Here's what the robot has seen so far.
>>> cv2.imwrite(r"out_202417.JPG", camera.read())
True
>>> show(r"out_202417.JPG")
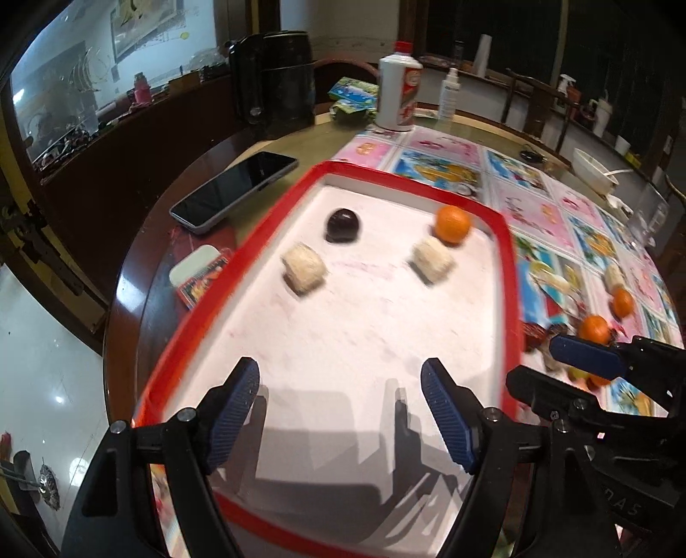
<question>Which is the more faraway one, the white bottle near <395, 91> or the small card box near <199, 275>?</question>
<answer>The white bottle is more distant.</answer>
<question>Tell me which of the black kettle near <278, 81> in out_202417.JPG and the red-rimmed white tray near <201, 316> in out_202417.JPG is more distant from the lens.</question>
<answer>The black kettle is more distant.</answer>
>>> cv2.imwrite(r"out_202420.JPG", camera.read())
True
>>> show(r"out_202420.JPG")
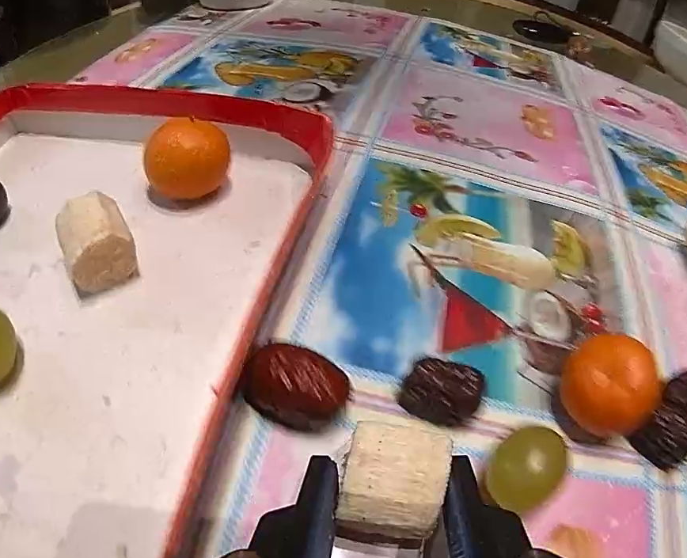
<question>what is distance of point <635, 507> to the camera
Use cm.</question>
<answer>About 12.5 cm.</answer>
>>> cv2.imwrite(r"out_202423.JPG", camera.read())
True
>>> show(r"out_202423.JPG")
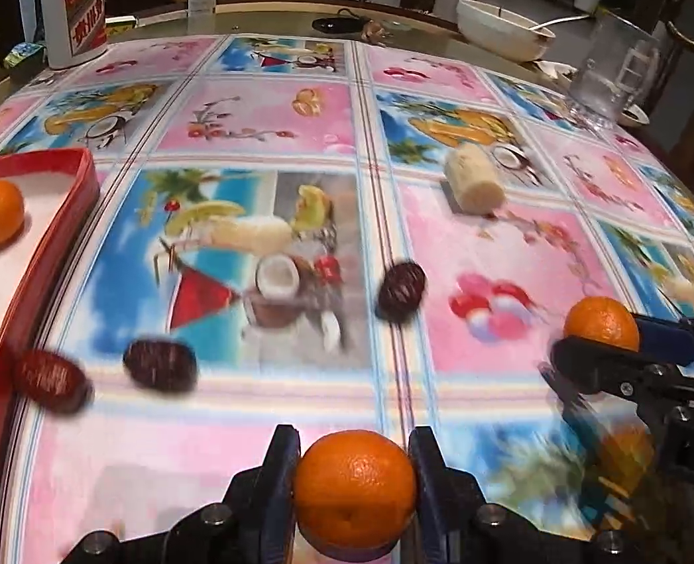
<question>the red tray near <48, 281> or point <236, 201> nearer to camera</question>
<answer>Looks like the red tray near <48, 281>.</answer>
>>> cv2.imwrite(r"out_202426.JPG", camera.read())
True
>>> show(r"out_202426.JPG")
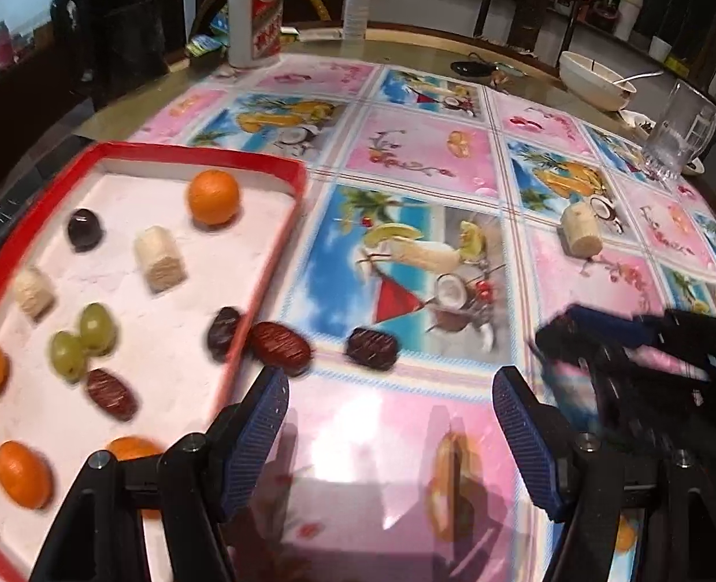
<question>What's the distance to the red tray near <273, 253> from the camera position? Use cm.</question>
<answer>I'd say 17.6 cm.</answer>
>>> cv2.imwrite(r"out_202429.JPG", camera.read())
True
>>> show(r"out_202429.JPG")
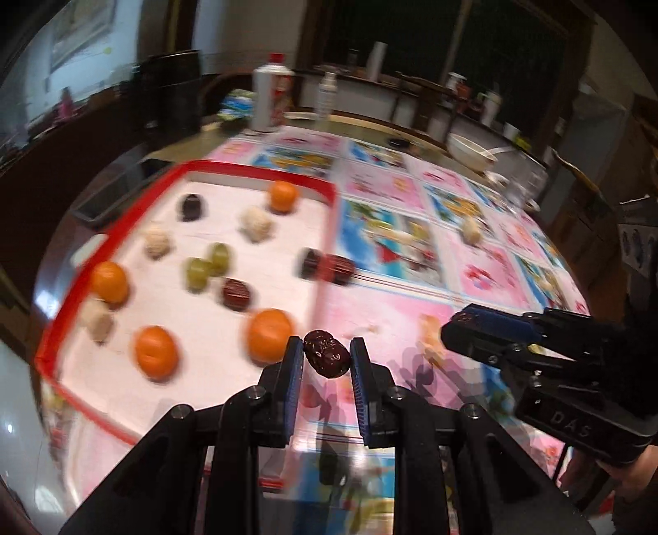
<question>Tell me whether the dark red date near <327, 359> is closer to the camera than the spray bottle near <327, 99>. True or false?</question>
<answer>True</answer>
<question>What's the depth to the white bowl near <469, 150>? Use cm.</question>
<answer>Maybe 63.1 cm.</answer>
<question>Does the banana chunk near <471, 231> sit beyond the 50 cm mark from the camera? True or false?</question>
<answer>False</answer>
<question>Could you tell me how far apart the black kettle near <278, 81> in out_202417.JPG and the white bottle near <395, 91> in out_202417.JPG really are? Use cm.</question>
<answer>Looks like 22.4 cm.</answer>
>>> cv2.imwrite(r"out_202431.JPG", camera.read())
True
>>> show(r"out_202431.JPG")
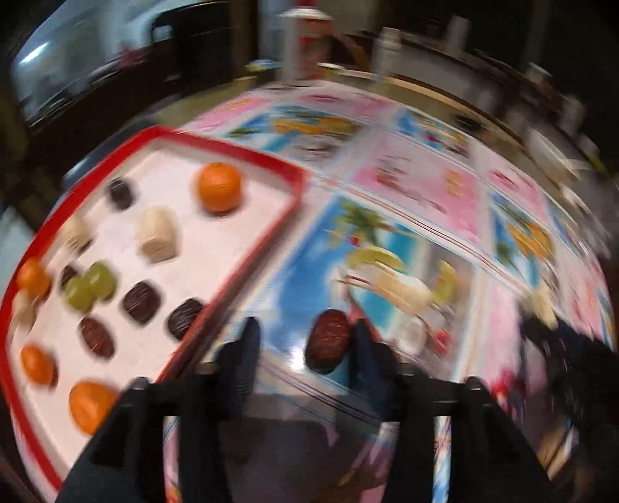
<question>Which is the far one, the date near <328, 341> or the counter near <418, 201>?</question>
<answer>I'd go with the counter.</answer>
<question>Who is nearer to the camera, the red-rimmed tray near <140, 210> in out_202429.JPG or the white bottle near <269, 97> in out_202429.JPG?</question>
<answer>The red-rimmed tray is nearer the lens.</answer>
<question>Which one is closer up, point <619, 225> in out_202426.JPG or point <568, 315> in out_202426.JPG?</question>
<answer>Pretty sure it's point <568, 315> in out_202426.JPG.</answer>
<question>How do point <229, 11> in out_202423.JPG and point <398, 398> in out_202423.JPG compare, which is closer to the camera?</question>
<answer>Point <398, 398> in out_202423.JPG is closer to the camera.</answer>
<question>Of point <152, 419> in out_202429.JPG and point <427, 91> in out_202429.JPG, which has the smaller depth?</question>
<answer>Point <152, 419> in out_202429.JPG is closer to the camera.</answer>
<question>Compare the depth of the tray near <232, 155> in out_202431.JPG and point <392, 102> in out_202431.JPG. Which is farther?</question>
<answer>It's point <392, 102> in out_202431.JPG.</answer>
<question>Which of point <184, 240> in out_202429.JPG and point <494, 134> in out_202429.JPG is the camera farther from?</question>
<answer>Point <494, 134> in out_202429.JPG is more distant.</answer>
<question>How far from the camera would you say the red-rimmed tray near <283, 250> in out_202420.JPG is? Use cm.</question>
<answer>Close to 15.2 cm.</answer>
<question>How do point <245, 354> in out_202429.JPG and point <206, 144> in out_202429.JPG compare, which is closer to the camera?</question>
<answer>point <245, 354> in out_202429.JPG</answer>
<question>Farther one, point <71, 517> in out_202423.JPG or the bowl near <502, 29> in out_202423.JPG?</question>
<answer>The bowl near <502, 29> in out_202423.JPG lies farther out.</answer>
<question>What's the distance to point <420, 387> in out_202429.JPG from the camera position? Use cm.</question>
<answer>17.3 cm or so.</answer>
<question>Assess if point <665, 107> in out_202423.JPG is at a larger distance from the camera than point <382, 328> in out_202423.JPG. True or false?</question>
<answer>True</answer>
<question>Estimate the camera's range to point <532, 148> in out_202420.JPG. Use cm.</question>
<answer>27.2 cm from the camera.</answer>
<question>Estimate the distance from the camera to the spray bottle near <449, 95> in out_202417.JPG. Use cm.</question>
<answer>Roughly 49.6 cm from the viewpoint.</answer>
